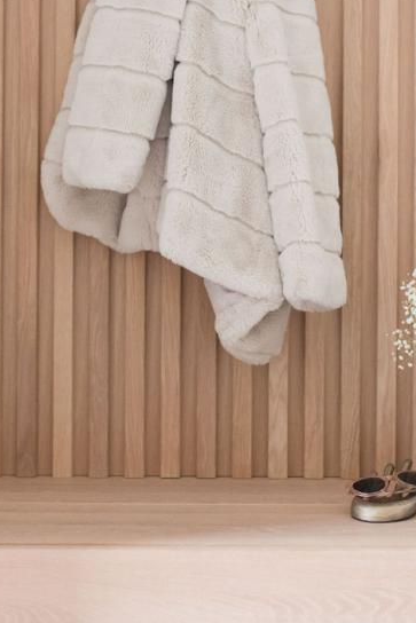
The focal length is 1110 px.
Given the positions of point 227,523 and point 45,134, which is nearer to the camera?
point 227,523

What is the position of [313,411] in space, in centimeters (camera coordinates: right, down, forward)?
(19, 18, 201)

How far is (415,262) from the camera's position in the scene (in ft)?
6.55

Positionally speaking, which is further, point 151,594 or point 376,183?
point 376,183

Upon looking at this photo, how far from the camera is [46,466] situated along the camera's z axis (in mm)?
2065

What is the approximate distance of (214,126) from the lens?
1835 millimetres

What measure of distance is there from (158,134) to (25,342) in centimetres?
46

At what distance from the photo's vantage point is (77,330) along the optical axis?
2.05 m

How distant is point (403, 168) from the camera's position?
2.01 metres

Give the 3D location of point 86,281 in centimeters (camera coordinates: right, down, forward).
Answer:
(-22, -6, 205)

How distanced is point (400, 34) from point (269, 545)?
0.99m

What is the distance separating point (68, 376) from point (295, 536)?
63cm

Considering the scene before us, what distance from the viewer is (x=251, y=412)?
203 cm

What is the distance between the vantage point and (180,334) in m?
2.03

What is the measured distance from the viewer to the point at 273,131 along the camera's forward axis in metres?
1.83

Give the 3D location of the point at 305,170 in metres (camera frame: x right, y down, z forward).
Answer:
(0.16, -0.23, 1.82)

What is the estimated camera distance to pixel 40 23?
2.05 m

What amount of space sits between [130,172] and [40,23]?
43 cm

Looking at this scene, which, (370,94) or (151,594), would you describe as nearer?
(151,594)

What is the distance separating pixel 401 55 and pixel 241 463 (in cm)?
80

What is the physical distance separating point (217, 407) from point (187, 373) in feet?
0.27
